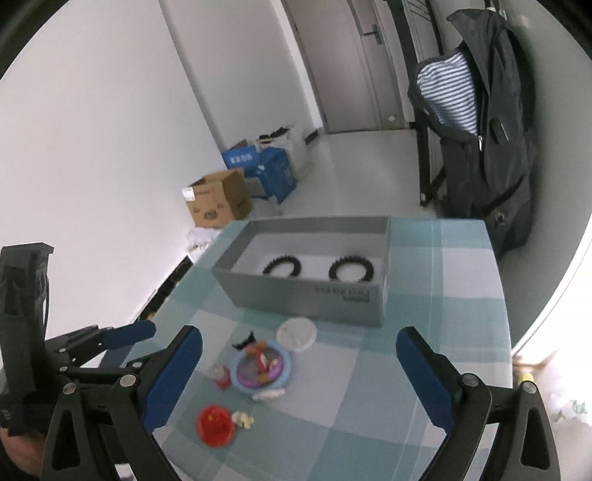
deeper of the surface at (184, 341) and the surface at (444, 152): the surface at (444, 152)
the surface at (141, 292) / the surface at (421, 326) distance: 113 centimetres
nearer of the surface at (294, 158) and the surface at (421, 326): the surface at (421, 326)
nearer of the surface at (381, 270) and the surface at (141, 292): the surface at (381, 270)
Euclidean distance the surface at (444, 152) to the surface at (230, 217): 90 centimetres
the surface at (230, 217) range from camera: 105 centimetres
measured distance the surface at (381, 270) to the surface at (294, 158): 143 centimetres
